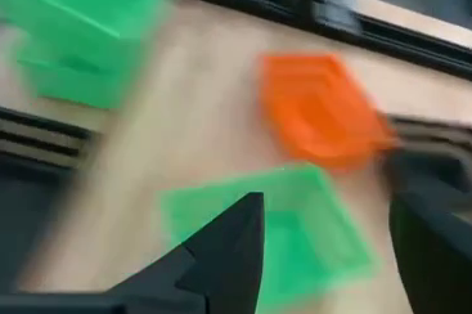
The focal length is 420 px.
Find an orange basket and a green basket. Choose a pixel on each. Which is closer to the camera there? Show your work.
Orange basket: pixel (331, 129), depth ≈ 52.0 cm
Green basket: pixel (317, 250), depth ≈ 39.9 cm
Depths: 39.9 < 52.0
Answer: green basket
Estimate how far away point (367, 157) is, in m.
0.472
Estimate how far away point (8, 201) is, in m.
0.347
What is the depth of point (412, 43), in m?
0.691
